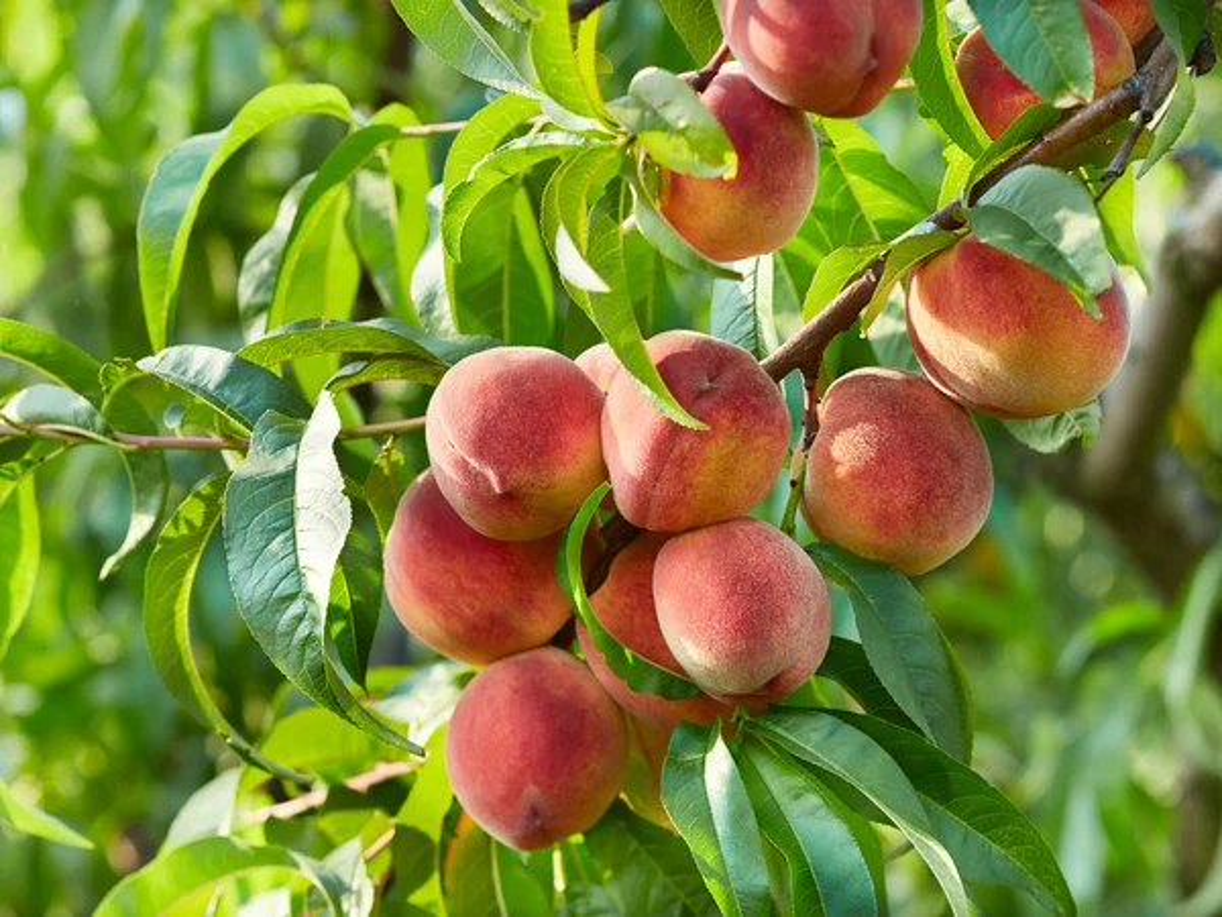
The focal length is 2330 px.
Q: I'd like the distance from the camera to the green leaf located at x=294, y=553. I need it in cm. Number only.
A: 72.5
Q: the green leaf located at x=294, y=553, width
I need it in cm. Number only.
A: 3.6
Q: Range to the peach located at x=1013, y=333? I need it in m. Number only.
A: 0.736
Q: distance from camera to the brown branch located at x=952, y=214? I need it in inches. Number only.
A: 29.5
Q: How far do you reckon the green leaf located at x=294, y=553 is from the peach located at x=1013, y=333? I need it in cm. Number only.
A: 23.6
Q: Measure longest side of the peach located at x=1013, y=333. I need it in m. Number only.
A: 0.071
